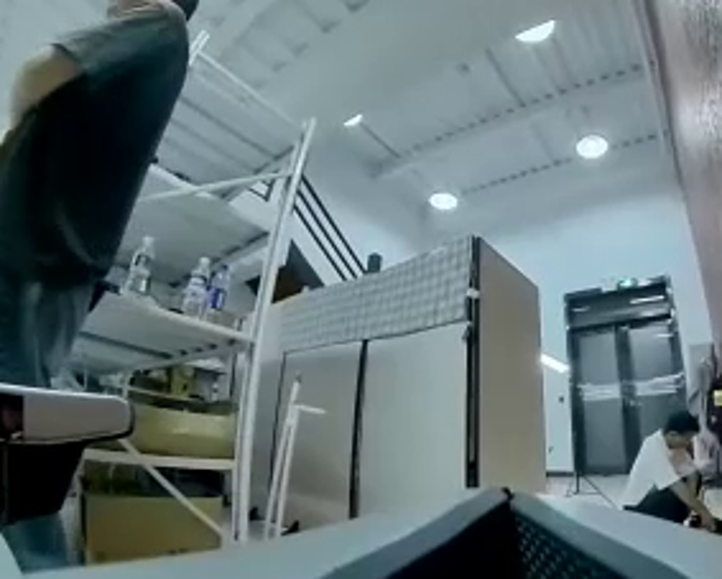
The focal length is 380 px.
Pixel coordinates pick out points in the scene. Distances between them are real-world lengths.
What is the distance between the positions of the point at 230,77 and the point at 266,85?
1.344m

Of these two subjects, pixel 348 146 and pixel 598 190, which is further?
pixel 348 146

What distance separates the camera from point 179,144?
1.802 m

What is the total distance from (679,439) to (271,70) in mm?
3468

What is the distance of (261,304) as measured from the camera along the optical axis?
1.410 metres

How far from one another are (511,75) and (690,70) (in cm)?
356.7

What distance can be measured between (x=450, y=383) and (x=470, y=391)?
0.436ft

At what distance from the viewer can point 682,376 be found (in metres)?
4.099

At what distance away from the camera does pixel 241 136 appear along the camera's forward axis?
1.710 metres

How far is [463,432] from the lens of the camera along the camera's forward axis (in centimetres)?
174.3

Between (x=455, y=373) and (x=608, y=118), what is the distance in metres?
5.698

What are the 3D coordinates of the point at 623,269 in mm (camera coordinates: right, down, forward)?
(4104, -362, 5134)

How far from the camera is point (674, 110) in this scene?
10.572 ft

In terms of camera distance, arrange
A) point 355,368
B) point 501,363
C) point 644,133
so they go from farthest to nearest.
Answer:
point 644,133, point 355,368, point 501,363

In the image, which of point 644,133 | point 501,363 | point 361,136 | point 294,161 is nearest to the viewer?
point 294,161

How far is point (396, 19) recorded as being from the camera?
6.026 feet

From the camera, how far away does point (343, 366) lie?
2.648 m

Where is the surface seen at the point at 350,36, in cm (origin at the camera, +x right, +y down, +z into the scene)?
(-14.3, -141.8, 206.0)

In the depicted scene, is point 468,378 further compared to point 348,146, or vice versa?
point 348,146

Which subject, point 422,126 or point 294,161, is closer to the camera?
point 294,161

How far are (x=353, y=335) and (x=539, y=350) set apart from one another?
126.3cm

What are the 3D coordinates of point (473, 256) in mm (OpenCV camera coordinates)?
(592, -184, 2026)

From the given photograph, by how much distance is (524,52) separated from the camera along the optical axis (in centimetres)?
458.6
